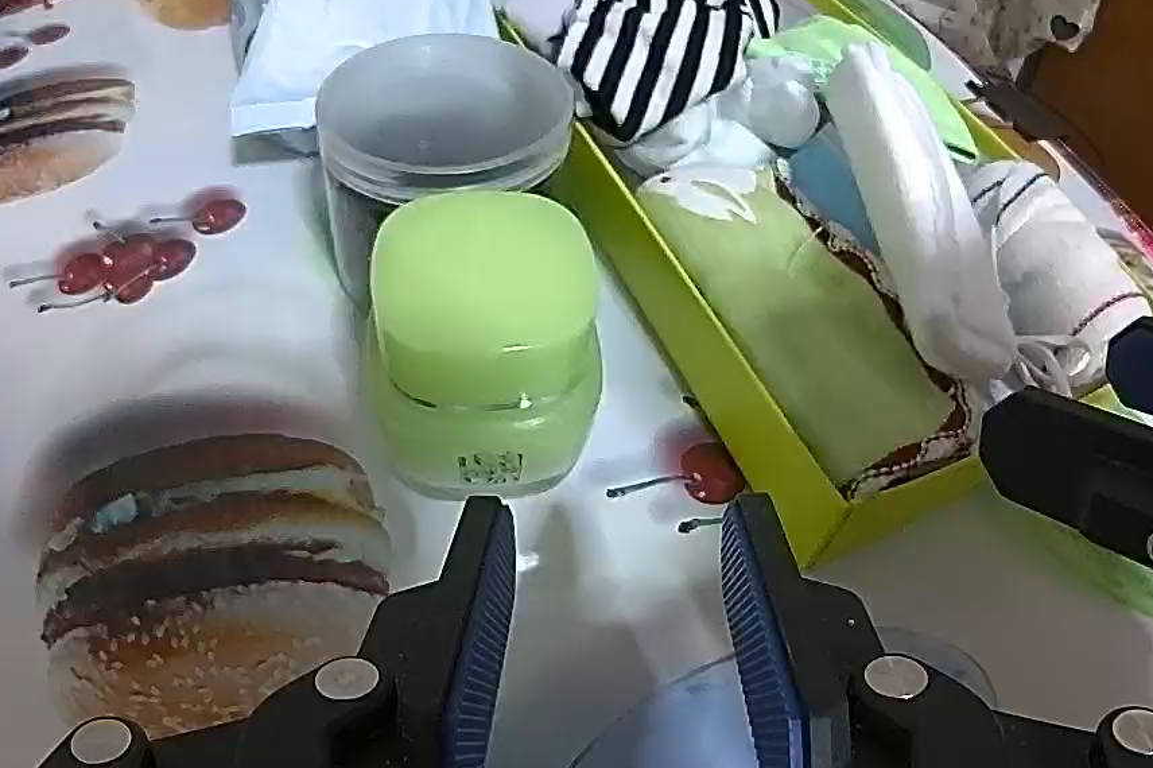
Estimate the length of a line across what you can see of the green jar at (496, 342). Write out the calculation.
Actual size ≈ 4.7 cm
Endpoints: (367, 346), (597, 339)
Apparent size = sqrt((597 - 367)^2 + (346 - 339)^2) = 230 px
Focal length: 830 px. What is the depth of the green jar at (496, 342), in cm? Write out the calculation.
Depth = focal length * actual size / apparent size = 830 * 4.7 / 230 = 17.0 cm
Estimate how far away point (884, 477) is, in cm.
17.6
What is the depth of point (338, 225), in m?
0.220
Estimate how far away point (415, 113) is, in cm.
21.1
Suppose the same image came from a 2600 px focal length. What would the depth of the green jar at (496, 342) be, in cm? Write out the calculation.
Depth = focal length * actual size / apparent size = 2600 * 4.7 / 230 = 53.1 cm
